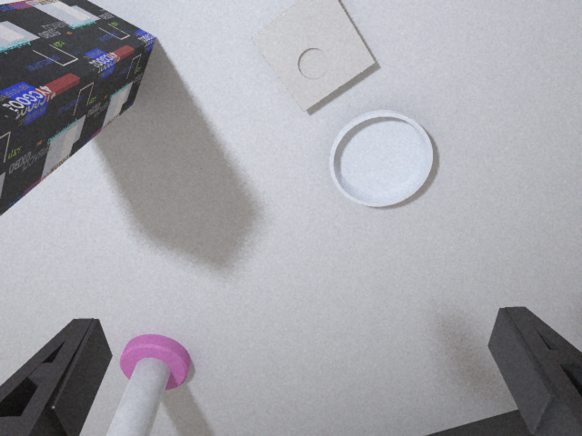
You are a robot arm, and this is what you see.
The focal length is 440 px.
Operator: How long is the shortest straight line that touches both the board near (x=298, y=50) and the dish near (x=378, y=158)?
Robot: 0.03 meters
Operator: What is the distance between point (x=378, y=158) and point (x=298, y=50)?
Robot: 0.13 meters
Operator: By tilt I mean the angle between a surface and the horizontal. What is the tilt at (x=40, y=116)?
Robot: 90 degrees
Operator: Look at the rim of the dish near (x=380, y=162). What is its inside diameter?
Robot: 0.09 meters
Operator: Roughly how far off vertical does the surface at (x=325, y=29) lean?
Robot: 90 degrees
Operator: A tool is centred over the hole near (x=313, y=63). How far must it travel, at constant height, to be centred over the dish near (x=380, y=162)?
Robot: 0.11 meters
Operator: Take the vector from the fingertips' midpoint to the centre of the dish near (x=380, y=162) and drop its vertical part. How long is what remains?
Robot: 0.11 meters
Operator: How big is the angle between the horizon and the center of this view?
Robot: 59 degrees
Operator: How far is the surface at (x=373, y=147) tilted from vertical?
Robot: 90 degrees
